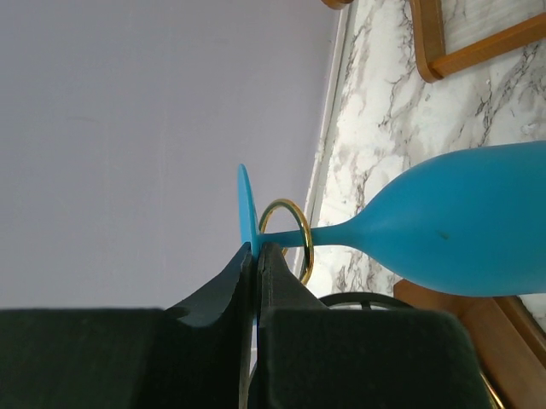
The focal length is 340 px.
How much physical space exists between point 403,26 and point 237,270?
0.407 meters

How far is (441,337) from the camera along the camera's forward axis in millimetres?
32

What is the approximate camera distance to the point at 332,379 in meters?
0.030

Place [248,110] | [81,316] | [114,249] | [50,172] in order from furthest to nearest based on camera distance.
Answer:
[248,110] → [114,249] → [50,172] → [81,316]

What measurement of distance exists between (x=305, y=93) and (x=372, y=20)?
5.02 inches

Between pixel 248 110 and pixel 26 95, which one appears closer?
pixel 26 95

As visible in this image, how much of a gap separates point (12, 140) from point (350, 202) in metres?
0.405

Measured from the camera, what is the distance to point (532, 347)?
293 millimetres

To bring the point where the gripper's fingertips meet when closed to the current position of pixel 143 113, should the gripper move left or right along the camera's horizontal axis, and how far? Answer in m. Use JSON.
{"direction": "left", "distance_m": 0.148}

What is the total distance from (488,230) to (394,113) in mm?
302

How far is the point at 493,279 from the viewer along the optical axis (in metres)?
0.149

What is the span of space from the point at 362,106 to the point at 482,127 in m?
0.163

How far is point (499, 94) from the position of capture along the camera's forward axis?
12.38 inches

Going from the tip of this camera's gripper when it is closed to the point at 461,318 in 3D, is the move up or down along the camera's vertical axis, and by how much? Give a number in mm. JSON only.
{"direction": "down", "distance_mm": 94}

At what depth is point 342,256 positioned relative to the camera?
0.501 m

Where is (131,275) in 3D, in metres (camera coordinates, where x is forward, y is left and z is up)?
(0.448, 0.194, -0.090)

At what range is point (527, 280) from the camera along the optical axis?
14.9 centimetres

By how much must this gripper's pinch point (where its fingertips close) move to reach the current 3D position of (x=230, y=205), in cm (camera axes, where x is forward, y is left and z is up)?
(34.6, 6.0, 2.3)

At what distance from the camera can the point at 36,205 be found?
36.2 centimetres

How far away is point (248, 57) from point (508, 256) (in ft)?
1.278

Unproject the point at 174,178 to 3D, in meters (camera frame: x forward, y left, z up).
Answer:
(0.436, 0.133, 0.040)

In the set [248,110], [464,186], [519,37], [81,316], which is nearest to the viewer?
[81,316]

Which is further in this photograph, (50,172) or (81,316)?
(50,172)

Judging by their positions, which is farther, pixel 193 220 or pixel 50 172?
pixel 193 220

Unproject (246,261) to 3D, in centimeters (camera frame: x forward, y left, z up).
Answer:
(11.7, 1.0, -1.8)

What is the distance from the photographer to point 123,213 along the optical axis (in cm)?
41.5

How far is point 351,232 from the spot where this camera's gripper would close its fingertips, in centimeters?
4.6
